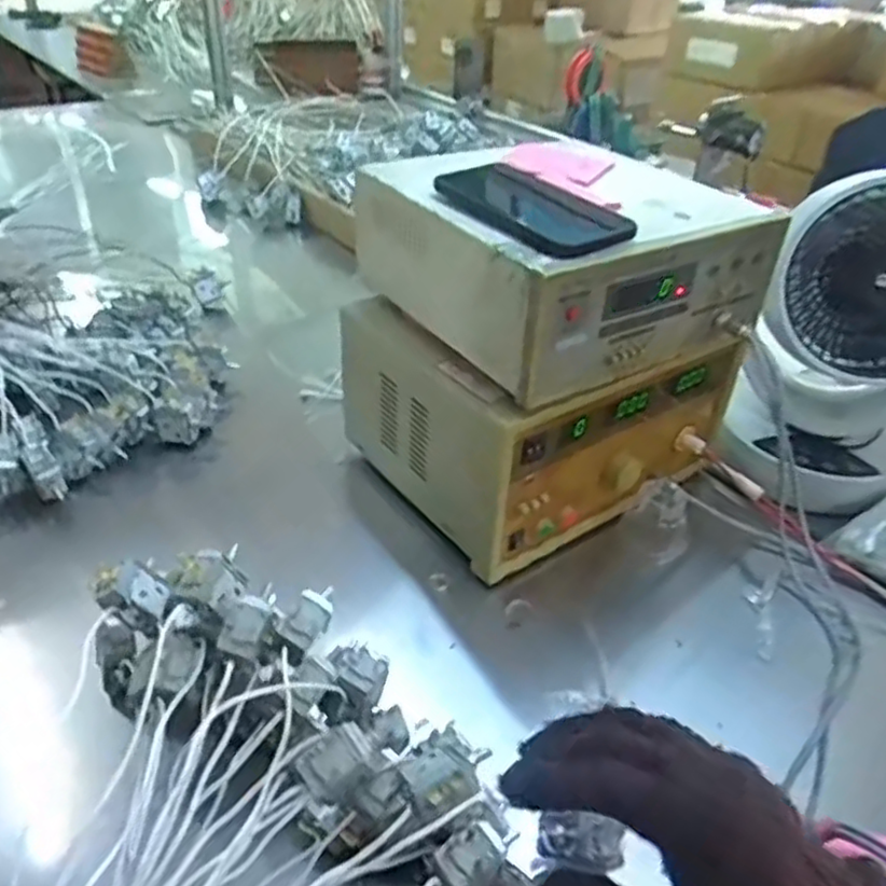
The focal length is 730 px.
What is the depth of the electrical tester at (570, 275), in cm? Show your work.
Edges: (359, 270), (789, 216)
True size ≈ 38.2 cm
Size in the image = √((789 − 359)² + (270 − 216)²) = 433 px
Distance from the camera = focal length × true size / size in the image = 730 × 38.2 / 433 = 64.4 cm
